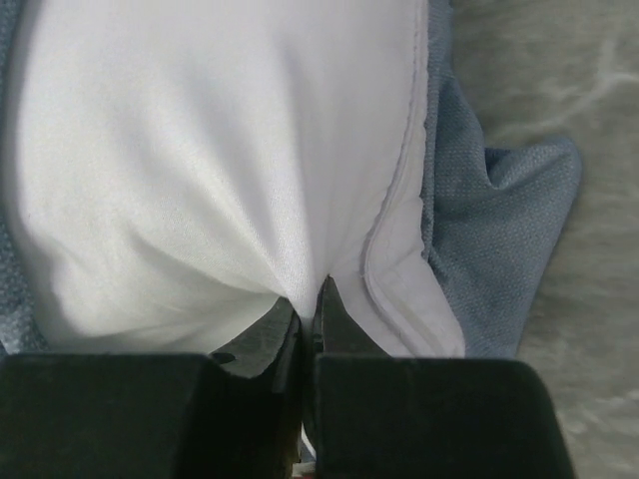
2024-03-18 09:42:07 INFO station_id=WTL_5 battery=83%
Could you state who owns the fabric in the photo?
The photo cannot show that.

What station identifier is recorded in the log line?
WTL_5

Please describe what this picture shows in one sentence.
A dark two-fingered gripper pinches a piece of white fabric, with blue-grey fabric along its sides, above a grey mottled surface.

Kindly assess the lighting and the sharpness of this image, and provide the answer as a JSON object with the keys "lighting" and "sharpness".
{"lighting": "soft and fairly even, without harsh glare", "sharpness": "somewhat soft, with the background surface blurred"}

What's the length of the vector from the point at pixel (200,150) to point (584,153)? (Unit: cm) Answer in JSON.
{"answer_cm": 23.6}

